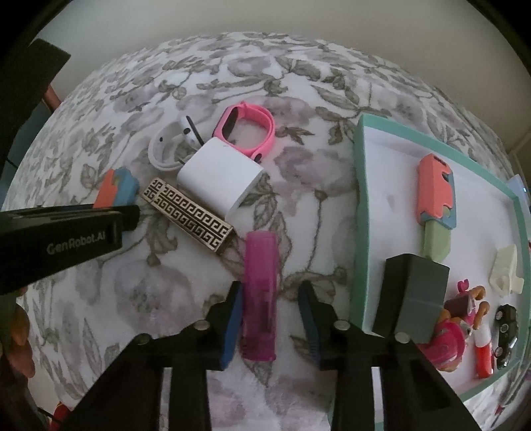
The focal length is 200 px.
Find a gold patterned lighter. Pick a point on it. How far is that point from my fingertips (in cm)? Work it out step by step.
Where the fingertips would meet: at (270, 289), depth ≈ 12.9 cm
Gold patterned lighter: at (189, 214), depth ≈ 12.6 cm
Ahead = object depth - fingertip depth = 12.6 - 12.9 = -0.3 cm
Right of the fingertips ≈ -5.3 cm
Down from the fingertips ≈ -4.9 cm
Distance = √(ahead² + right² + down²) = √((-0.3)² + (-5.3)² + (-4.9)²) = 7.2 cm
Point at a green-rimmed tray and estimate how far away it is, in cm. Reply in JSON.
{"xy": [360, 206], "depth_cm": 12.6}
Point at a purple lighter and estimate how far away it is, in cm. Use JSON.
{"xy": [261, 295], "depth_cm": 11.0}
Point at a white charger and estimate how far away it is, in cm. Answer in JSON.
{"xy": [221, 177], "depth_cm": 11.9}
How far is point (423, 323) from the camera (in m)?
0.09
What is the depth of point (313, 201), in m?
0.14
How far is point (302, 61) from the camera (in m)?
0.19
